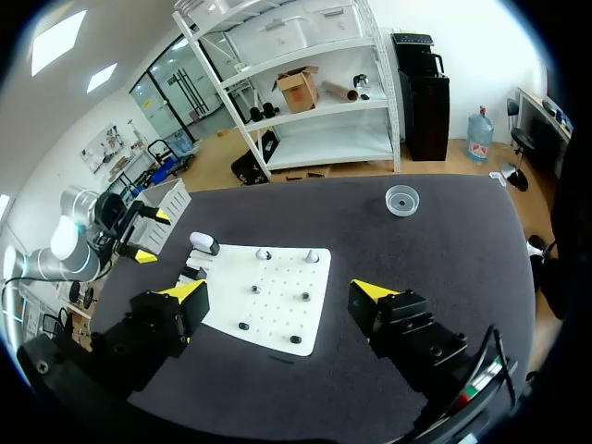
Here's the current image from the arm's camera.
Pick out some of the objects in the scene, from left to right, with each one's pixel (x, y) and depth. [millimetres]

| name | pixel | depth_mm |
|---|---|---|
| white plastic basket | [172, 197] | 507 |
| white pegboard | [273, 298] | 268 |
| cardboard box | [298, 88] | 1038 |
| cardboard box | [316, 171] | 1609 |
| white metal shelf | [327, 104] | 1125 |
| white metal shelf | [343, 144] | 1506 |

